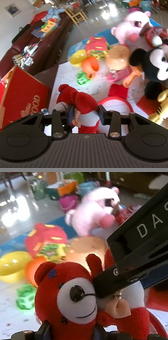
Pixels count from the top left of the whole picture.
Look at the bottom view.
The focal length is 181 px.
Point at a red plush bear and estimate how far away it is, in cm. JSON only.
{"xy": [63, 295], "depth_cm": 13.2}
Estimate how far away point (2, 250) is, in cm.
57.3
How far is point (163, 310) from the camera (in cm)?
28.6
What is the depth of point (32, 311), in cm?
35.1
